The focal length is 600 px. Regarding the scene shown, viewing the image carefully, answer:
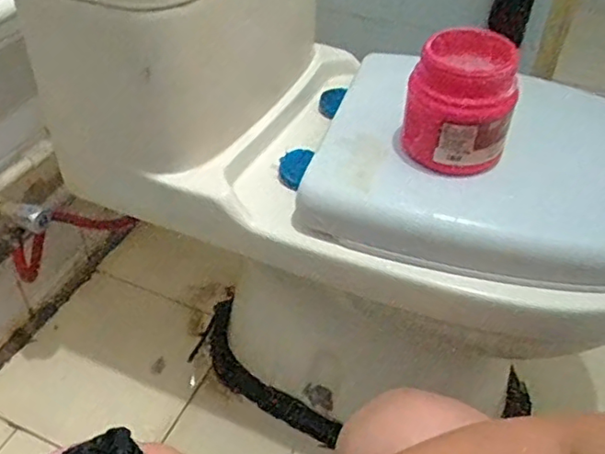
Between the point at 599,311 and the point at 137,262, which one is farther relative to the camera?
the point at 137,262

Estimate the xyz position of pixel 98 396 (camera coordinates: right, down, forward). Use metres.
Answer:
(-0.308, 0.256, 0.906)

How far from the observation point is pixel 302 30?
2.752 ft

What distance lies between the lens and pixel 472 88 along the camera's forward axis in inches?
20.32

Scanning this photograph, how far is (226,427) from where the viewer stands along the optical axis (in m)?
0.90

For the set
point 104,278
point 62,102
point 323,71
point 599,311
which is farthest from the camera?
point 104,278

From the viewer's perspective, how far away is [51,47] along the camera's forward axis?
57.8cm

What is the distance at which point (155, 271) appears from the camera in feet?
3.56

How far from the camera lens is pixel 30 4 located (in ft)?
1.81

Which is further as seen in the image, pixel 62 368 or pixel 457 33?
pixel 62 368

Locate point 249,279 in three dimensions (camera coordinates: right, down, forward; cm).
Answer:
(-8.2, 8.2, 93.2)

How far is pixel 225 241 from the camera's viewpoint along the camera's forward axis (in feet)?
2.09

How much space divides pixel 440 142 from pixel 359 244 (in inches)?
4.80

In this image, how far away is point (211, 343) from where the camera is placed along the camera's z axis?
0.97 metres

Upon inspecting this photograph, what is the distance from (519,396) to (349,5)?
626 mm

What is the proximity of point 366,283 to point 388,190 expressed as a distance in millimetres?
95

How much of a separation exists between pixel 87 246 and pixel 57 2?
0.60m

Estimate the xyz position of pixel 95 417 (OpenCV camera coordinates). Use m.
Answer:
(-0.307, 0.283, 0.889)

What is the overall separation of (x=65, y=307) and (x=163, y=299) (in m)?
0.17

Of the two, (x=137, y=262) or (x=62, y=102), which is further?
(x=137, y=262)

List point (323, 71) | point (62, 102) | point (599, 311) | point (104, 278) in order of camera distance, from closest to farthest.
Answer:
point (599, 311)
point (62, 102)
point (323, 71)
point (104, 278)

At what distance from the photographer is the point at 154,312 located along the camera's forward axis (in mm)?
1075

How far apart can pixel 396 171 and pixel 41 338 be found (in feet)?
2.38
